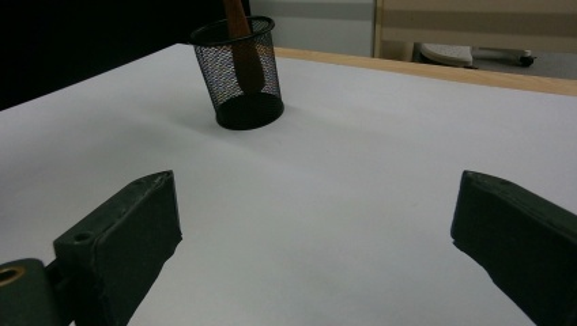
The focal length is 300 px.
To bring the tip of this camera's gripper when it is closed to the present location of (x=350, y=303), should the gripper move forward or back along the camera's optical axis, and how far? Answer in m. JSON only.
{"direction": "forward", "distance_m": 0.053}

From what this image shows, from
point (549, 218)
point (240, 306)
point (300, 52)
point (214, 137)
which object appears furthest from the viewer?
point (300, 52)

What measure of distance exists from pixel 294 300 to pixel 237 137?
190mm

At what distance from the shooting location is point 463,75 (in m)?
0.413

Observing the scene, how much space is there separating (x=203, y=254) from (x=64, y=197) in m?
0.165

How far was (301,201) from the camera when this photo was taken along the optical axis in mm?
233

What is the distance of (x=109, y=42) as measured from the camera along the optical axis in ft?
3.007

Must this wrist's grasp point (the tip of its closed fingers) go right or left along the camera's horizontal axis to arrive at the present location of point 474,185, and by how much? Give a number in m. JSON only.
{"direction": "right", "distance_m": 0.043}

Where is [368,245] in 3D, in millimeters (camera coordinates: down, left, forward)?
(54, -53, 194)

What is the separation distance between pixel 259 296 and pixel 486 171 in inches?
7.80

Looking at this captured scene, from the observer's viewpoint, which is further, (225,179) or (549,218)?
(225,179)

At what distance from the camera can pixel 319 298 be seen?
17.1cm

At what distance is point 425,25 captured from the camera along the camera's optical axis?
4.210 feet

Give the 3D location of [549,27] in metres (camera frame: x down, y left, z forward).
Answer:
(-0.484, -0.936, 1.055)

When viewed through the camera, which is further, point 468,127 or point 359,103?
point 359,103

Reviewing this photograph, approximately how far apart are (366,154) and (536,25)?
4.132 feet

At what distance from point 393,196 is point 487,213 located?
15.0 centimetres

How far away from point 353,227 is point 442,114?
17.8cm

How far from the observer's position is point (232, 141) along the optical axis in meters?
0.312

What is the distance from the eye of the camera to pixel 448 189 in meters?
0.224

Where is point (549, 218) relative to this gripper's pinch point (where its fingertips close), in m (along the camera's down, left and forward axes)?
(0.006, -0.049, -0.047)

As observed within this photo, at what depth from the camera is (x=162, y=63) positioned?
562 millimetres

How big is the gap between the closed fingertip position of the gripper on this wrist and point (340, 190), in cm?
13.0

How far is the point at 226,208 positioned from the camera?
0.776ft

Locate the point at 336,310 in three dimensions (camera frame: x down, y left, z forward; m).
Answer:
(0.082, -0.027, 0.164)

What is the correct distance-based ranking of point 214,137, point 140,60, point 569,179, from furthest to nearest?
point 140,60 > point 214,137 > point 569,179

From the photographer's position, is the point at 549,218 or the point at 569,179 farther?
the point at 569,179
